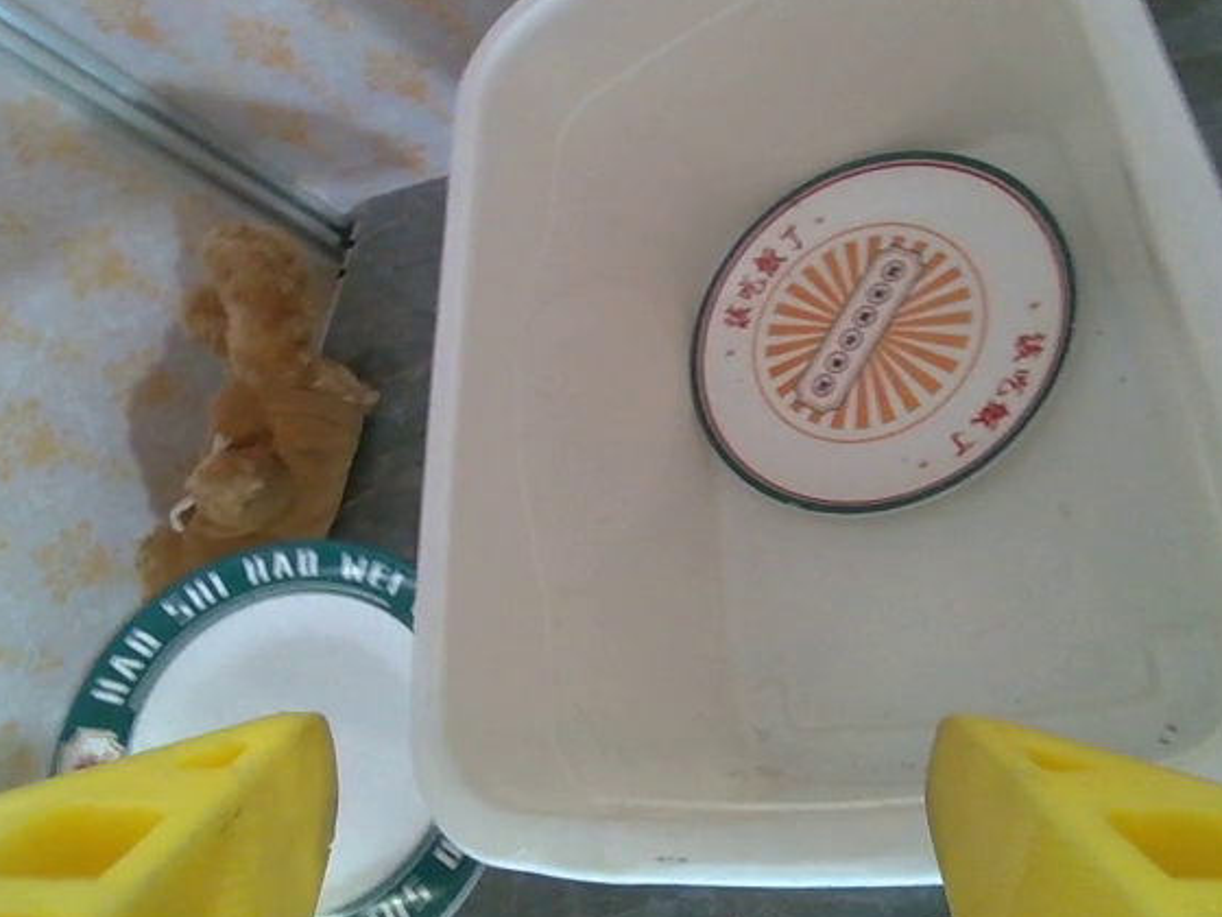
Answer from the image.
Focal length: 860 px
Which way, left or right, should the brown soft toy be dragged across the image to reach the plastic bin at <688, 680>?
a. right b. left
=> a. right
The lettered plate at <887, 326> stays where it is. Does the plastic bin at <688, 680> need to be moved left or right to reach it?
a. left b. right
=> b. right
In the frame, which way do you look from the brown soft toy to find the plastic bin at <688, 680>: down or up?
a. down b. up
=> a. down
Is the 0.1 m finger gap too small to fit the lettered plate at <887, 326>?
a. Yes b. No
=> a. Yes
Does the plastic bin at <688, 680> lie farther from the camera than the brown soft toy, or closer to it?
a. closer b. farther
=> a. closer
